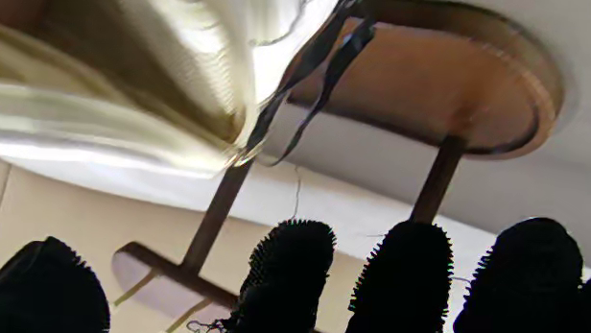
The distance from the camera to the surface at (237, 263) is 21.4 inches.
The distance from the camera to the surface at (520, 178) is 14.9 inches.
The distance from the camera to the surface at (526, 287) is 4.0 inches.
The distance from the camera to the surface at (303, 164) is 22.7 inches.
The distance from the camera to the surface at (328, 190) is 22.2 inches.
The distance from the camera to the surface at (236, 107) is 7.4 inches.
